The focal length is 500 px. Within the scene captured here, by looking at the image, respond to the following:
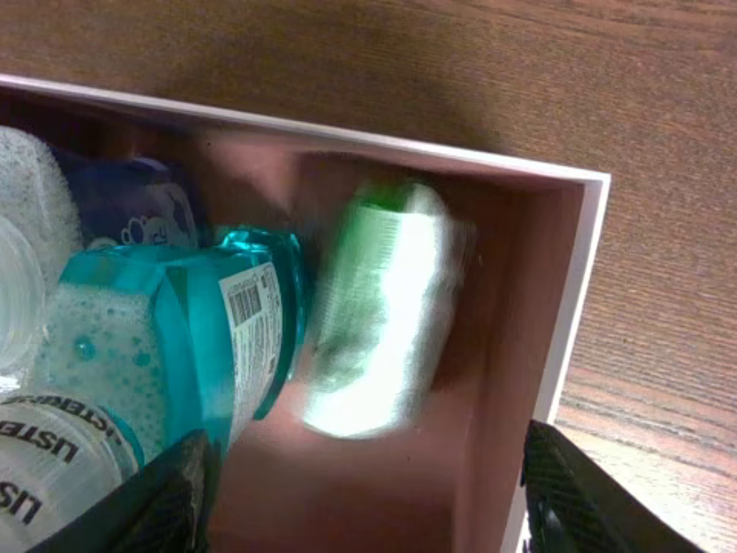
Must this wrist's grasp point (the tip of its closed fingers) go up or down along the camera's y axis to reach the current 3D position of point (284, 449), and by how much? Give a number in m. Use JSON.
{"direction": "down", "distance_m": 0.048}

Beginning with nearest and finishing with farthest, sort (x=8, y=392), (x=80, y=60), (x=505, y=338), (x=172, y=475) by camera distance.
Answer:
(x=172, y=475) < (x=8, y=392) < (x=505, y=338) < (x=80, y=60)

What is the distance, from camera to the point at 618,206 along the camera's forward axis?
0.21 m

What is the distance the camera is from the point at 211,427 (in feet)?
0.36

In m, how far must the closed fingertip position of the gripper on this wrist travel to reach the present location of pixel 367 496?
0.16

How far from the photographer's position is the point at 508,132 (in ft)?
0.69

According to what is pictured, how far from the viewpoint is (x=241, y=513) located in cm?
24.2

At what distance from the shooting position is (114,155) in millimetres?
222

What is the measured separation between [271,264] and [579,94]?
14.4 cm

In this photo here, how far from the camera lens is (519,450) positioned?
141 mm

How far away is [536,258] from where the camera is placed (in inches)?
6.74

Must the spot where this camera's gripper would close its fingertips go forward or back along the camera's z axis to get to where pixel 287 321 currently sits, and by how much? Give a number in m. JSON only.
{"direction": "forward", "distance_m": 0.096}

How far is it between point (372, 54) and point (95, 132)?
12.2 cm

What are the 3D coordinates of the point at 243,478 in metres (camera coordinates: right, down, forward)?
(-0.061, 0.098, 0.240)

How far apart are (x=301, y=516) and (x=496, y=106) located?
0.21m

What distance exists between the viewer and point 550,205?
0.16 meters

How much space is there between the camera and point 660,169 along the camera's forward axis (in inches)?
8.22

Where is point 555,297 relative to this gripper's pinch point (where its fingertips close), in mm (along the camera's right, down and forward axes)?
(55, -29, 43)

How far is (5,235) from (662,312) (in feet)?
0.77

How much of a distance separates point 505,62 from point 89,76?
18.6 centimetres

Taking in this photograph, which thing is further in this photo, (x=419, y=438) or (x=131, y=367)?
(x=419, y=438)

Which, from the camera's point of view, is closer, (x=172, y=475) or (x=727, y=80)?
(x=172, y=475)

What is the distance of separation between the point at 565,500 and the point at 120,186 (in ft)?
0.49

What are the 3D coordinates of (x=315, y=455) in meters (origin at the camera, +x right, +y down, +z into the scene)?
(-0.025, 0.085, 0.235)

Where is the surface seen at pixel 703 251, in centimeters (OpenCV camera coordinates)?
(14.0, -1.1, 21.1)

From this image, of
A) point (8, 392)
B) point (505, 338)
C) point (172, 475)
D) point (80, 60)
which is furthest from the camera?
point (80, 60)
